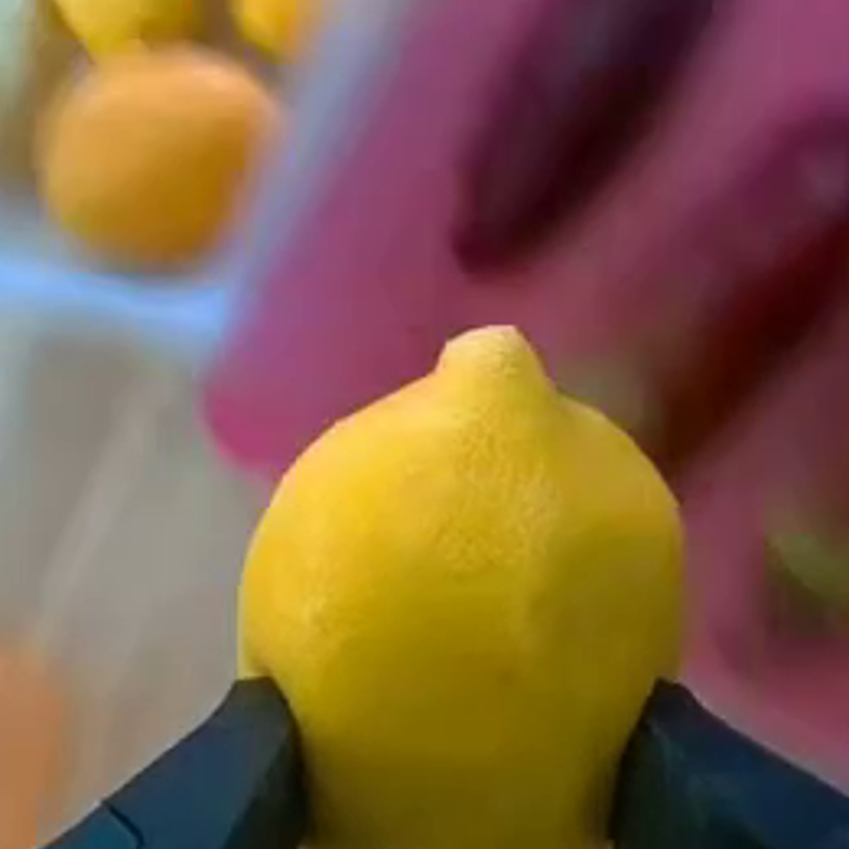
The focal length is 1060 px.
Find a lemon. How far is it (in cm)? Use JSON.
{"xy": [463, 639], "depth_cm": 9.0}
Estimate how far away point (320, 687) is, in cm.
9.4
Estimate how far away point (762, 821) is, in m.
0.074
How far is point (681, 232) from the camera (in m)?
0.256
